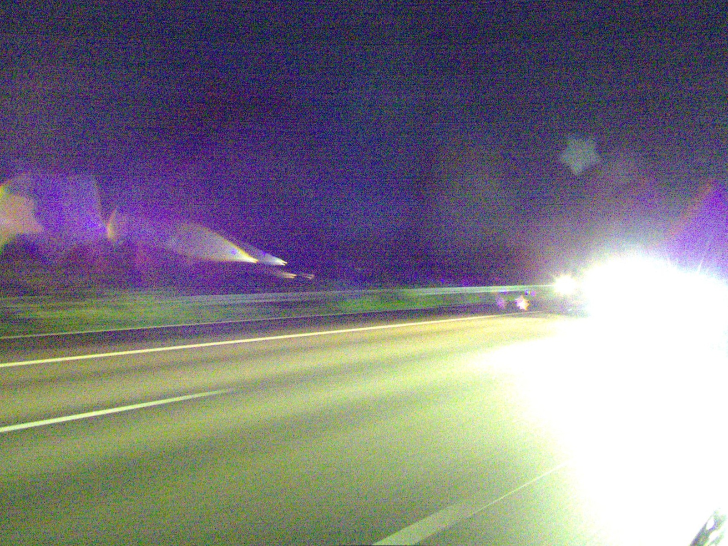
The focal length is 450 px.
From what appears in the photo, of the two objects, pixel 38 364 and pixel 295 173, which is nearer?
pixel 38 364

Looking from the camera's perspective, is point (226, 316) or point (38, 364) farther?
point (226, 316)

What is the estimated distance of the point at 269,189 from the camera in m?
19.8

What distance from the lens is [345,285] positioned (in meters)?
21.4

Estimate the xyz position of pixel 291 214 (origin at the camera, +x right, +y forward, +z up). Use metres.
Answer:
(-3.15, 19.80, 2.46)

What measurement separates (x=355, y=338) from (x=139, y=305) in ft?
22.6

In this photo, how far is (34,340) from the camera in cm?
1038

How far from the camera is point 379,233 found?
25.1 metres

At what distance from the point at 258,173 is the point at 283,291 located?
17.7ft

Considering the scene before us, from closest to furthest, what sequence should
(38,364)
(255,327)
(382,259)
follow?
(38,364) < (255,327) < (382,259)

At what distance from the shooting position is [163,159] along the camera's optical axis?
18.4 metres

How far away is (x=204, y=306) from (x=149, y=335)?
425 cm

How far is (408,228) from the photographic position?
95.7ft

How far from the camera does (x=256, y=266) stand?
1978 centimetres

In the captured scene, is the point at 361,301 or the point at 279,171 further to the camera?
the point at 279,171

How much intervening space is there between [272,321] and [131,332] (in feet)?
12.2

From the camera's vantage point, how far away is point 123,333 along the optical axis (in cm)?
1143

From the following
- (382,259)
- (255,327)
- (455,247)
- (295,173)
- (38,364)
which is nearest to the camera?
(38,364)

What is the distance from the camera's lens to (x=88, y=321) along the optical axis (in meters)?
11.9

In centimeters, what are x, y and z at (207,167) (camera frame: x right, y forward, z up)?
(-605, 1775, 396)

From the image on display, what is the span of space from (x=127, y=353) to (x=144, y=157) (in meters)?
12.8

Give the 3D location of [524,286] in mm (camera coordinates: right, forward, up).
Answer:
(9304, 25785, -763)

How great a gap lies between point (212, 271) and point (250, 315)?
4.05 meters
